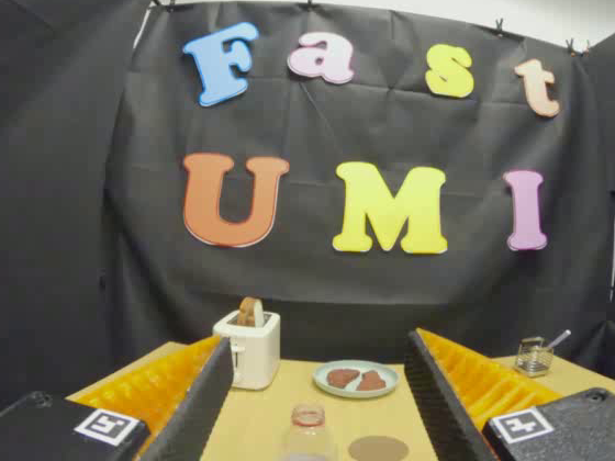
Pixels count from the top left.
Q1. What distance is the point at <294, 299> from the camera at? Measure in centimeters. Digits only.
A1. 100.5

Q2. between the toaster near <249, 350> and the round coaster near <378, 450> which is further from camera
A2. toaster

Q3. The plate near <356, 380> is how far from the camera? Measure in centimeters. Digits only.
A3. 79.9

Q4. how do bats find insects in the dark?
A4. Most use echolocation, making high-pitched calls and listening for the echoes.

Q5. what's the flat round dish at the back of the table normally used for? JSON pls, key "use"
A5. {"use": "serving food"}

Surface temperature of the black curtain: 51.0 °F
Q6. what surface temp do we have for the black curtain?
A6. 51.0 °F

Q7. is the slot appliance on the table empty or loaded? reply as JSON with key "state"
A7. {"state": "loaded"}

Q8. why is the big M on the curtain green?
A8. It's yellow, not green.

